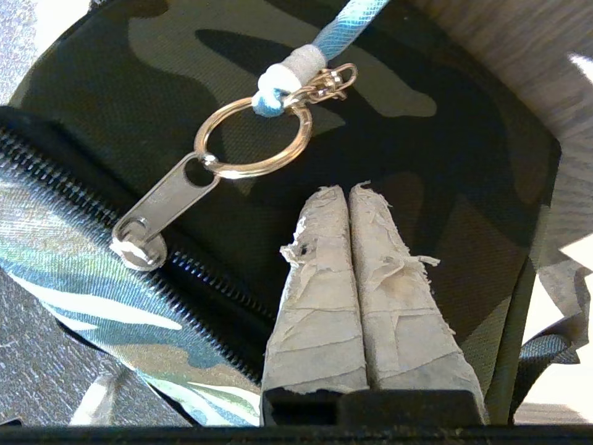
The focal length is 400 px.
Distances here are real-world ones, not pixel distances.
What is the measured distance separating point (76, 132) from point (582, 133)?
0.215 metres

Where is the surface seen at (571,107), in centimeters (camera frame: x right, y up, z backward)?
(13.1, 5.5, -18.3)

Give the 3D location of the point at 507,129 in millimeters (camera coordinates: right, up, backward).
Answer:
(102, 45, -187)

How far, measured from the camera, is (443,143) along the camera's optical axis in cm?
16.7

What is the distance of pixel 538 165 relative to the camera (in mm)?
186

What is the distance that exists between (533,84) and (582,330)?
0.179 metres

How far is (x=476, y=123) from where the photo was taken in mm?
179

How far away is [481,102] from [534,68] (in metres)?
0.029

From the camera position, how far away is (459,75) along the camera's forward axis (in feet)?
0.601

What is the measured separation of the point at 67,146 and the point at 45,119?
12mm

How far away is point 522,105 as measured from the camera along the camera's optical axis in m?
0.192

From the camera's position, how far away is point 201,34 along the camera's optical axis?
138 millimetres

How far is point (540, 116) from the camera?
0.194m

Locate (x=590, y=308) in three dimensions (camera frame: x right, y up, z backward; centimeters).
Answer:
(19.0, -5.5, -24.6)

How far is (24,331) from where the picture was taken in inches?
23.41

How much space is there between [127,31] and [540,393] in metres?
0.388

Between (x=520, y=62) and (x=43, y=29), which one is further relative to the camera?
(x=43, y=29)

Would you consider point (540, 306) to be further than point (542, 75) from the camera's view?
Yes

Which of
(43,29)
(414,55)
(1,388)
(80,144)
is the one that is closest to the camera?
(80,144)

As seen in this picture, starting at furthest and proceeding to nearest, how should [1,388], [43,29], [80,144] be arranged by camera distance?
[1,388], [43,29], [80,144]

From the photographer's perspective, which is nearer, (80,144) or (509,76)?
(80,144)

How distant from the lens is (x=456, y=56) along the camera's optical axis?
185 mm

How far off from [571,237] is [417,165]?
0.134 m
